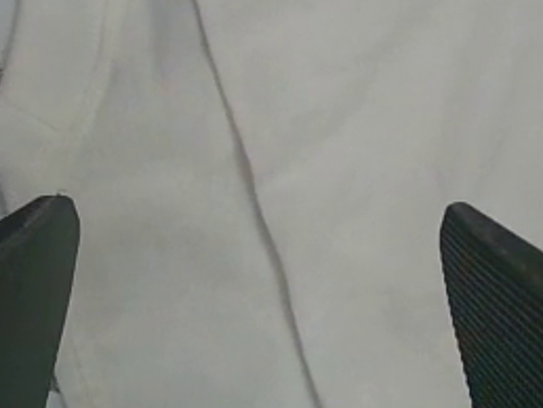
Query: Taking the spot at (487, 289) as the reference, how far behind it is the spot at (203, 301) in depth, in centimeters?
Result: 12.9 cm.
Query: How far from the camera would you say the spot at (57, 253) is, in centimeters?
Result: 14.2 cm.
Query: What's the range from the camera to the spot at (266, 373), in centimeters?
Result: 25.9 cm.
Query: which is nearer, the spot at (495, 99) or the spot at (19, 158)
Result: The spot at (19, 158).
Query: Guess how far the spot at (211, 303) is from the lens. Answer in centimeters.
Result: 25.2 cm.
Query: In the actual world, the spot at (487, 289) is how far from the spot at (211, 303), in centimeters?
Result: 14.0 cm.
Query: Report the point-to-point distance between the spot at (57, 253) and the spot at (203, 301). Answer in centimeters.
Result: 11.2 cm.
